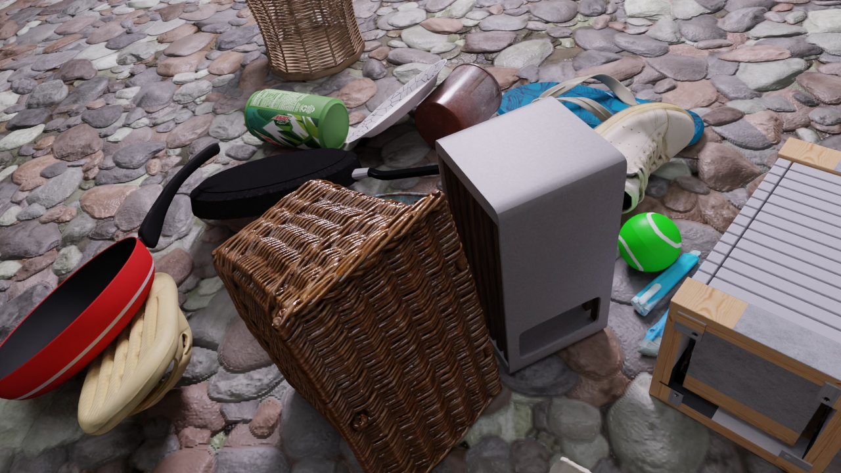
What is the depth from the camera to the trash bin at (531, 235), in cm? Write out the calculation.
Opposite edges: (515, 109), (588, 336)
True size across the line of sight ≈ 22.8 cm
Apparent size = √((588 − 515)² + (336 − 109)²) = 238 px
Focal length ≈ 600 px
Distance = focal length × true size / apparent size = 600 × 22.8 / 238 = 57.5 cm
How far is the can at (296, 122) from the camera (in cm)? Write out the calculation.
Opposite edges: (244, 113), (349, 127)
True size across the line of sight ≈ 16.2 cm
Apparent size = √((349 − 244)² + (127 − 113)²) = 106 px
Distance = focal length × true size / apparent size = 600 × 16.2 / 106 = 91.7 cm
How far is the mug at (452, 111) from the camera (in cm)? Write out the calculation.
Opposite edges: (414, 123), (497, 81)
True size across the line of sight ≈ 13.6 cm
Apparent size = √((497 − 414)² + (123 − 81)²) = 93 px
Distance = focal length × true size / apparent size = 600 × 13.6 / 93 = 87.7 cm
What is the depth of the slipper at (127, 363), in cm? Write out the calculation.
Opposite edges: (177, 291), (80, 427)
True size across the line of sight ≈ 18.0 cm
Apparent size = √((177 − 80)² + (427 − 291)²) = 167 px
Distance = focal length × true size / apparent size = 600 × 18.0 / 167 = 64.7 cm
